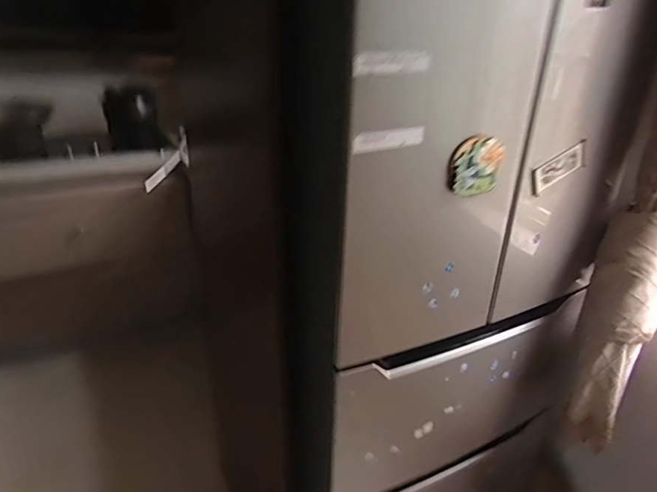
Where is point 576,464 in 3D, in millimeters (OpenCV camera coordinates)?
(627, 552, 1233)

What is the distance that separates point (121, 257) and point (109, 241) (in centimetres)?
8.2

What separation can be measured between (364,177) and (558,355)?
0.72 metres

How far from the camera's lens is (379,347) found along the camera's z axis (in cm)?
82.5

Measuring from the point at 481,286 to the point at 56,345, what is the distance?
178.7 centimetres

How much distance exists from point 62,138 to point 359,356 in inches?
70.95

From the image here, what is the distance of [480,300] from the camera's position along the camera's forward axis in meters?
0.92

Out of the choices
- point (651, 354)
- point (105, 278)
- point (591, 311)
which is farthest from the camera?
point (105, 278)

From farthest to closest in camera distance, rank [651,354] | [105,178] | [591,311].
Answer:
1. [105,178]
2. [591,311]
3. [651,354]

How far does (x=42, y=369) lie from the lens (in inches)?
80.64

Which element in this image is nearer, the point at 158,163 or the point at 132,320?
the point at 158,163

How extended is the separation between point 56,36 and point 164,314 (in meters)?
1.16

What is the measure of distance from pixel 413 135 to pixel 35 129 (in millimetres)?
1655

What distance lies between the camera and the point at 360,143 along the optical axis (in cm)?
65.3

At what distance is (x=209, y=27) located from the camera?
114.1 centimetres

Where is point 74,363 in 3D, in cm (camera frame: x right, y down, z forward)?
(-101.0, 46.8, 209.2)

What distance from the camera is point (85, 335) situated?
82.15 inches

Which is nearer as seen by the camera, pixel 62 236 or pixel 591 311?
pixel 591 311

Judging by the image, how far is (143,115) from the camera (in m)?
2.06

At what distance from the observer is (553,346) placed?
1115 millimetres

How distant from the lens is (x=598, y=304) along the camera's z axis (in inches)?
38.92

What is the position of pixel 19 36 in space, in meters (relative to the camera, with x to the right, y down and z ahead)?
(-1.167, -0.796, 2.005)

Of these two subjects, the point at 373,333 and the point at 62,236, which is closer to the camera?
the point at 373,333
